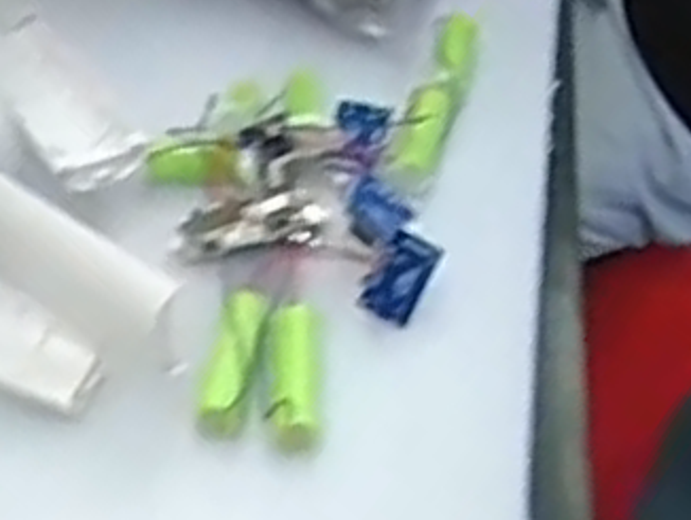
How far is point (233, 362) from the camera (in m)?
0.411
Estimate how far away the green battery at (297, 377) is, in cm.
41.7
